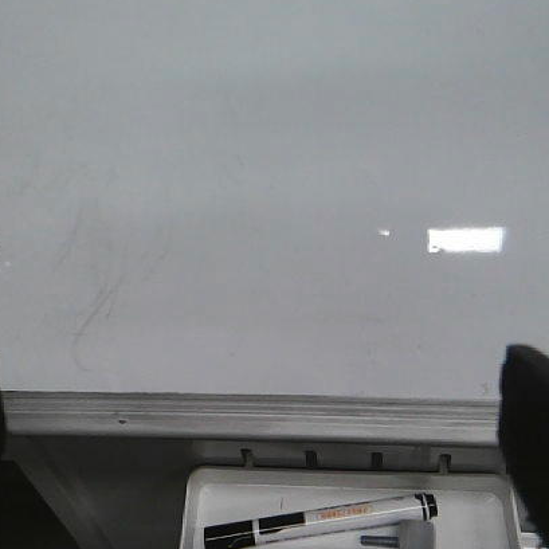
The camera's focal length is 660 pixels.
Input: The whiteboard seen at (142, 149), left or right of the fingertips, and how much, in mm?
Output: About 47 mm to the left, I think.
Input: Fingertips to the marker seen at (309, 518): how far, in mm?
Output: Distance is 326 mm.
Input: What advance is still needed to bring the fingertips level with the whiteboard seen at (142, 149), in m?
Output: 0.186 m forward.
